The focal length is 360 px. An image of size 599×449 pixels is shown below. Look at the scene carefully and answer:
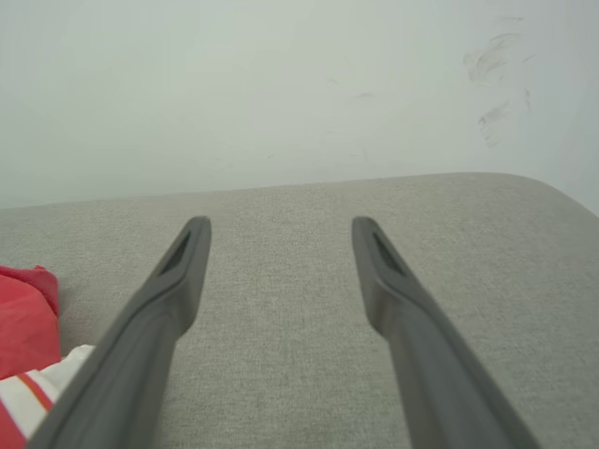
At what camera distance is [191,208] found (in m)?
0.414

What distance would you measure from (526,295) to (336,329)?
0.148 meters

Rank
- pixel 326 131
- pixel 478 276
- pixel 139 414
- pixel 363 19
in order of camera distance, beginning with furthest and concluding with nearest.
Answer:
1. pixel 326 131
2. pixel 363 19
3. pixel 478 276
4. pixel 139 414

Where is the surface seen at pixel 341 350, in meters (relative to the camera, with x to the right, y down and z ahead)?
(0.028, 0.083, 0.242)

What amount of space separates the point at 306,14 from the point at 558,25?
1.205 ft

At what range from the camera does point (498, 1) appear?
0.494 metres

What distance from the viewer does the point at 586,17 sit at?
508mm

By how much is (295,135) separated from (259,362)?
42.3cm

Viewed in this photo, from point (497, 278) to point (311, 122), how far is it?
37.7cm

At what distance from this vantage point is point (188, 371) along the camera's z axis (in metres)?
0.232

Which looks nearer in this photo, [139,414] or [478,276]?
[139,414]

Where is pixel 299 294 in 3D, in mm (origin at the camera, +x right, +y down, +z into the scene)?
(0, 54, 284)

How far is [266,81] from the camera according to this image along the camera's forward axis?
53.9 centimetres

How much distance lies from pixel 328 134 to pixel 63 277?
0.428 metres

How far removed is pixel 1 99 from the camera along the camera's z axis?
52.8cm

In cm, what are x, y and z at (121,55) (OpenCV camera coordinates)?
(-26.6, -25.3, 50.6)

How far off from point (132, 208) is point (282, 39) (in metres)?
0.320

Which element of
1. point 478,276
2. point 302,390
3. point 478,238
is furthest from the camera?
point 478,238

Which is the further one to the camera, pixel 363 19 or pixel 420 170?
pixel 420 170

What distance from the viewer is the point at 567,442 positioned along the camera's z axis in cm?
19.4

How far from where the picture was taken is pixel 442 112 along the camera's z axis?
1.892ft

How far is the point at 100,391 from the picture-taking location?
0.060m

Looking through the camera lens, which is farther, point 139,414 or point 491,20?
point 491,20
